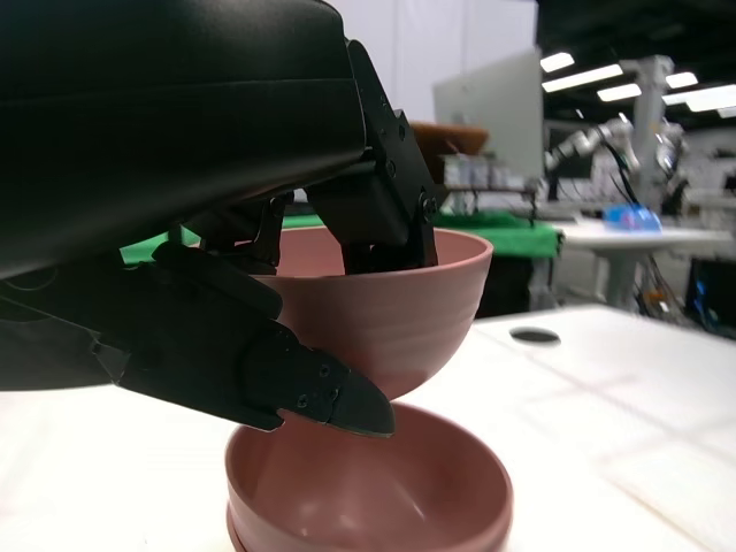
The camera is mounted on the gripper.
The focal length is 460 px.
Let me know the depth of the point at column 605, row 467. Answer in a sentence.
The point at column 605, row 467 has a depth from the camera of 12.0 in.
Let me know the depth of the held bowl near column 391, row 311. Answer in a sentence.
The held bowl near column 391, row 311 has a depth from the camera of 5.2 in.
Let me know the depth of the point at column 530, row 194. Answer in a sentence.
The point at column 530, row 194 has a depth from the camera of 39.0 in.
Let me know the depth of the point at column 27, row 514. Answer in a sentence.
The point at column 27, row 514 has a depth from the camera of 10.2 in.
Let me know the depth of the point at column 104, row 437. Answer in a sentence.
The point at column 104, row 437 has a depth from the camera of 13.3 in.
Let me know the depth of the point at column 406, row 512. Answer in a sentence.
The point at column 406, row 512 has a depth from the camera of 9.3 in.
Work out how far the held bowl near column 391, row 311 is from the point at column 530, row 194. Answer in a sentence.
The vector from the held bowl near column 391, row 311 to the point at column 530, row 194 has a length of 37.1 in.
